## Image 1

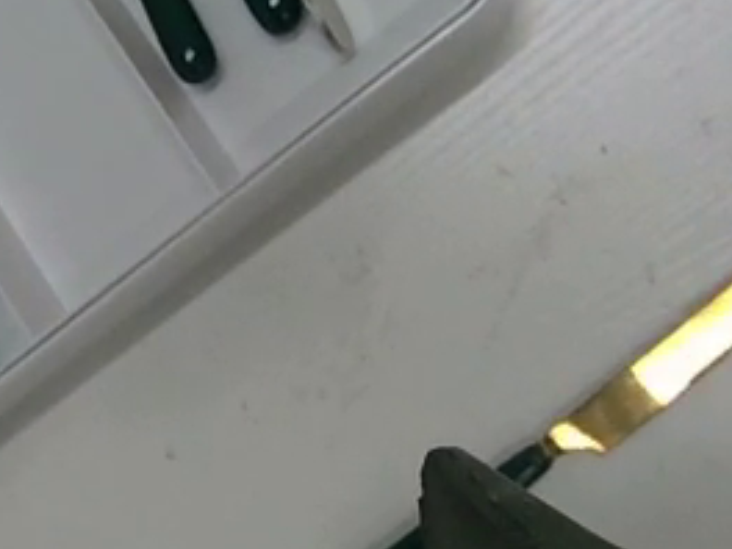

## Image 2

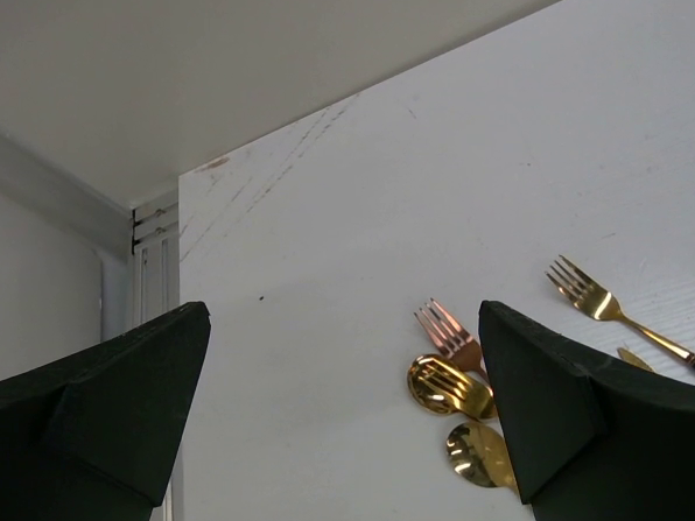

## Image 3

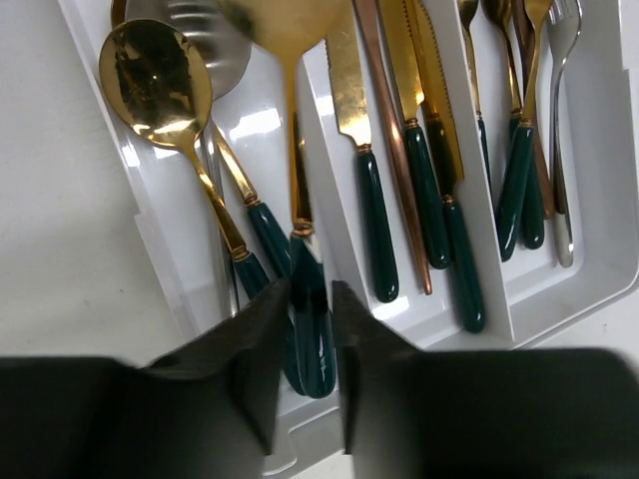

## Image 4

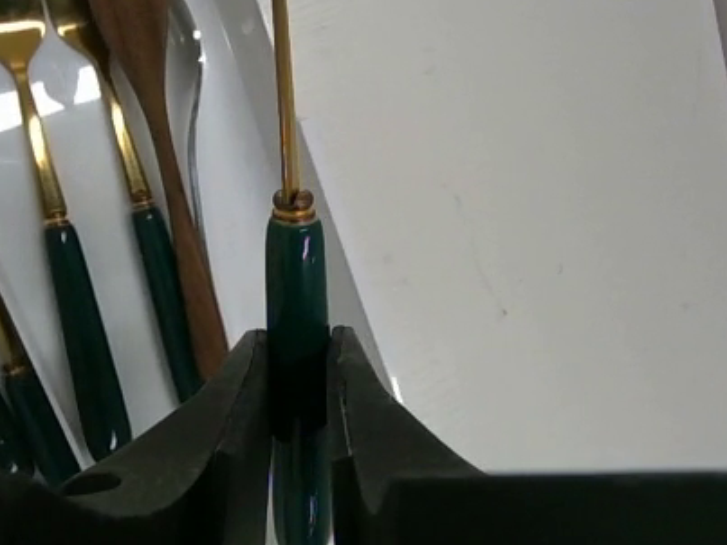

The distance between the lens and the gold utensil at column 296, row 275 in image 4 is 13 centimetres.
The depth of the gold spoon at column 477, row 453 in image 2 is 31 centimetres.
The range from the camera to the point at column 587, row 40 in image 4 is 33 centimetres.
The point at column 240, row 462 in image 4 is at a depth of 9 centimetres.
